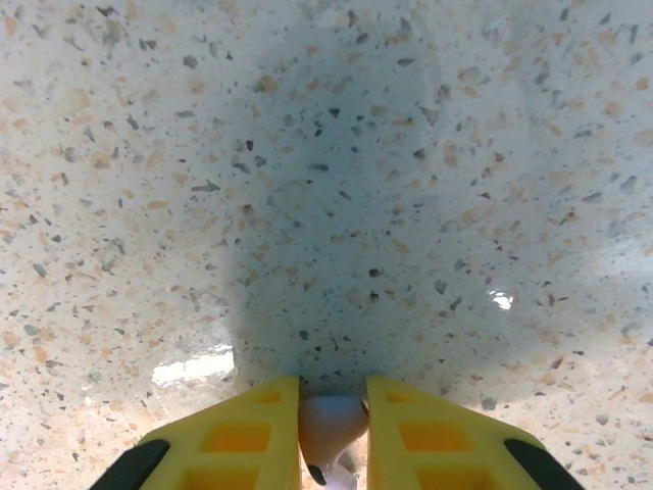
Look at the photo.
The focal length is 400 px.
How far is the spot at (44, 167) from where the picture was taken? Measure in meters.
Approximately 0.08 m.

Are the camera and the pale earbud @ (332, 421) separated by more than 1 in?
Yep.

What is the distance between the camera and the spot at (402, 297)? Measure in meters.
Approximately 0.08 m.

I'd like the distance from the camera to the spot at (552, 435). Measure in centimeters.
Approximately 10 cm.

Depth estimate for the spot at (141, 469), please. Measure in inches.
Approximately 2 in.

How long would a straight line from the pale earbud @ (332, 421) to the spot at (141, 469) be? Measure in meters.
Approximately 0.04 m.

